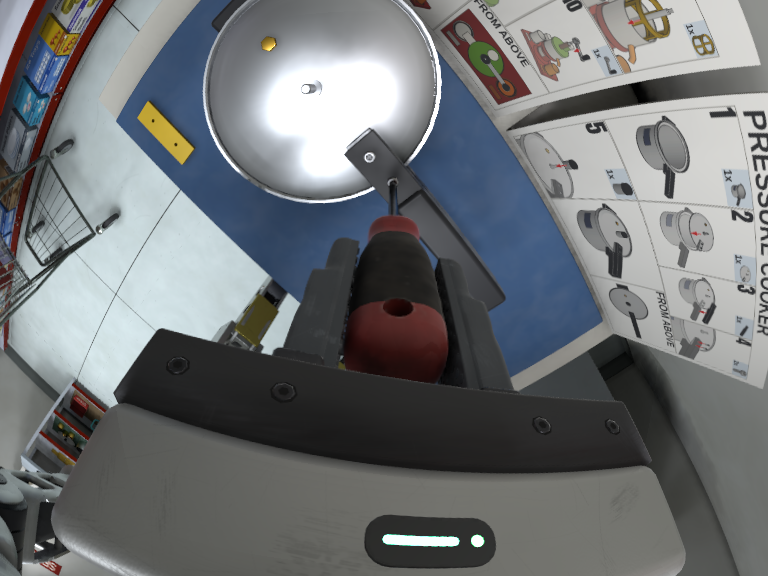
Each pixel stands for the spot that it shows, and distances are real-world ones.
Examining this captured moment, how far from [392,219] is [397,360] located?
0.09 meters

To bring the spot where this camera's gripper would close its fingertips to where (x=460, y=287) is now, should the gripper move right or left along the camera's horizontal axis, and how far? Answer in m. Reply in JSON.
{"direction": "right", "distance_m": 0.024}

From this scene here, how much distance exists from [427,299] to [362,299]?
0.79 inches

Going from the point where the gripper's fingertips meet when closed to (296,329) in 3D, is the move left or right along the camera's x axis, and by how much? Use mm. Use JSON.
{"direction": "left", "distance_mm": 28}

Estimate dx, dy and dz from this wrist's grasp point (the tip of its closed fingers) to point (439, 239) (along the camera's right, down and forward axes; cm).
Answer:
(4.3, -3.3, 14.4)

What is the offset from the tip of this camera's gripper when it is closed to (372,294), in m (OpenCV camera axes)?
(-0.008, 0.010, -0.044)

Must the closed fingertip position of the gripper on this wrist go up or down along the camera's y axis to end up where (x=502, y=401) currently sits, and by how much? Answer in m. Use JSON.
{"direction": "down", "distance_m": 0.032}

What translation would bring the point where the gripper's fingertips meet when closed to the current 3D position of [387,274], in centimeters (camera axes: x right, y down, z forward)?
(-0.3, 0.4, -3.4)

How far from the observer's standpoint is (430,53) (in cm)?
24.2

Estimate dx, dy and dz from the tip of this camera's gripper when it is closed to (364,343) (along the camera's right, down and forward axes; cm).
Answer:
(-1.0, 2.4, -5.6)

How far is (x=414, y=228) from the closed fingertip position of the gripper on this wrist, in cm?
2.8

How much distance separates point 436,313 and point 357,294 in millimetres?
27

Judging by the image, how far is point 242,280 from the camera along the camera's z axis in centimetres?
150.7

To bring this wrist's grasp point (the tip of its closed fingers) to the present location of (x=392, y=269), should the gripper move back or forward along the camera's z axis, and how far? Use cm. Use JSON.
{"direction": "back", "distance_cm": 3.1}

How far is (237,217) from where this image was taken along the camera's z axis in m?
0.44

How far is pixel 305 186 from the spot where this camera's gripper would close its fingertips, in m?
0.18

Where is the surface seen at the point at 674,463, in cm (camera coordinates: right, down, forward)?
(134.6, 81.3, 110.0)

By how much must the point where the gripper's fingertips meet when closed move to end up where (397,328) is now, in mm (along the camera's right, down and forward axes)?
(-1, 19, -57)

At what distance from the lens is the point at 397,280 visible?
0.376 feet

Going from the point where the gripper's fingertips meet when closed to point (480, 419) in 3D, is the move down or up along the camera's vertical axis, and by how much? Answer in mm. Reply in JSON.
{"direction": "down", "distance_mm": 33}
